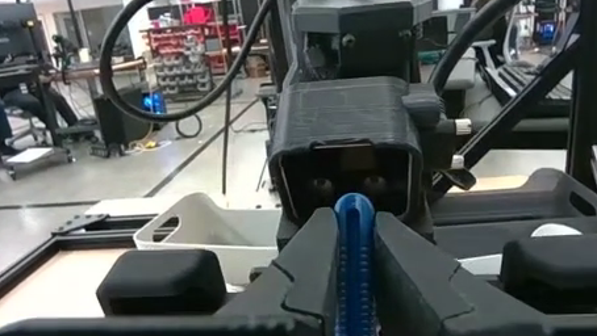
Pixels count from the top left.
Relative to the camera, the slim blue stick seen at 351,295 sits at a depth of ten centimetres.
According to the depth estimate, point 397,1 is eighteen centimetres from the camera.
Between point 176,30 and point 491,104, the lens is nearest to point 491,104.
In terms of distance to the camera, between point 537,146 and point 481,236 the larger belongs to point 537,146.
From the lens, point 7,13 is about three hundred fifty-seven centimetres away.
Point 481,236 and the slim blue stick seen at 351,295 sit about thirty-five centimetres from each other.
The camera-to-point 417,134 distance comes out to fourteen centimetres.
